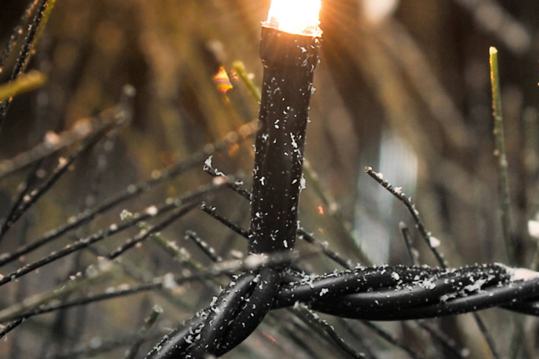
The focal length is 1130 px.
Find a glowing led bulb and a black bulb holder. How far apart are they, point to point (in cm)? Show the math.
Glowing led bulb: pixel (295, 6), depth ~ 11.2 cm
Black bulb holder: pixel (281, 138), depth ~ 11.1 cm
Offset across the image ~ 1.3 cm
Depth offset = 11.2 - 11.1 = 0.1 cm
Total distance = sqrt(offset across the image**2 + depth offset**2) = sqrt(1.3**2 + 0.1**2) = 1.3 cm
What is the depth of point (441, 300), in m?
0.11
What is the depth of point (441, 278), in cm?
11.3
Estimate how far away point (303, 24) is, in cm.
11.2
